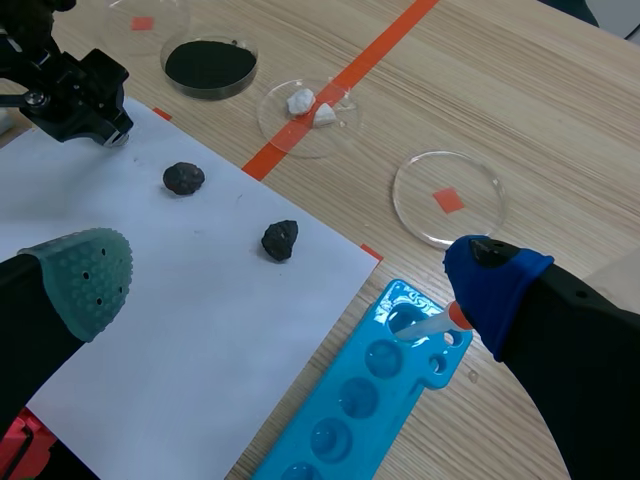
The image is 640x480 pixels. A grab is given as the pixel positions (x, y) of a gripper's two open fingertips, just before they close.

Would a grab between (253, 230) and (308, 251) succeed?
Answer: Yes

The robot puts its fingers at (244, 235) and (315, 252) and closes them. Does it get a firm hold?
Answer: Yes

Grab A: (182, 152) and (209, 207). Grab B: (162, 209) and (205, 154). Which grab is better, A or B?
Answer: B

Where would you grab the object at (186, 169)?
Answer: [[174, 202], [197, 161]]

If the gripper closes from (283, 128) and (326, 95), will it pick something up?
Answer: Yes

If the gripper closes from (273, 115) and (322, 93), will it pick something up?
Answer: Yes

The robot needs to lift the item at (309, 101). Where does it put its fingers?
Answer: [[275, 110], [322, 98]]

